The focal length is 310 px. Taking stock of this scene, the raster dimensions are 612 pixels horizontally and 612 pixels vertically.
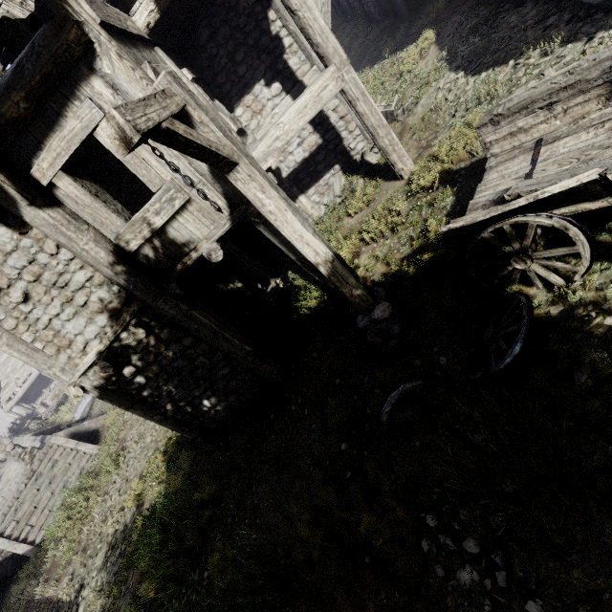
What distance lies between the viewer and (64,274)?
486 cm

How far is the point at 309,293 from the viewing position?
7.74 metres

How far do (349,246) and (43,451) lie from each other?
1611cm

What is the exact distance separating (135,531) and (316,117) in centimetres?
1186

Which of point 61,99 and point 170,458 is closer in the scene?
point 61,99

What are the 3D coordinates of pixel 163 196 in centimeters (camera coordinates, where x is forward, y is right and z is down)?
(439, -204, -157)

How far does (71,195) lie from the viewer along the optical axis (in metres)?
4.32

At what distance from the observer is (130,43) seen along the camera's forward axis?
438 cm

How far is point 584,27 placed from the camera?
17.4 ft

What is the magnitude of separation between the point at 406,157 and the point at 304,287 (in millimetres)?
3775

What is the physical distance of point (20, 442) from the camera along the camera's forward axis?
61.2 ft

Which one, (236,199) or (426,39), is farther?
(426,39)

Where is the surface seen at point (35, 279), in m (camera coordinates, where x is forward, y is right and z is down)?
(4.88, -4.30, -0.42)

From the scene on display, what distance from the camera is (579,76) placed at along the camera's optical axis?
344 cm

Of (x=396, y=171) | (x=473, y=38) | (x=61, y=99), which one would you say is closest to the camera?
(x=61, y=99)

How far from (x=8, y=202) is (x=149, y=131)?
3541 millimetres

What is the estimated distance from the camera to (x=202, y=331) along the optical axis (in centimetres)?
556

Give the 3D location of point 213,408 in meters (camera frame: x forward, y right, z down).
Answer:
(6.90, -2.08, 2.32)

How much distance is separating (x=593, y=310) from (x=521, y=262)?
845mm

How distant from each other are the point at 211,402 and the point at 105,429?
11.5 metres

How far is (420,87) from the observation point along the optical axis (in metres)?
8.65

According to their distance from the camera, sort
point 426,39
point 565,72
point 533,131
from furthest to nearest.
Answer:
point 426,39 → point 533,131 → point 565,72

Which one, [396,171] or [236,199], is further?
[396,171]
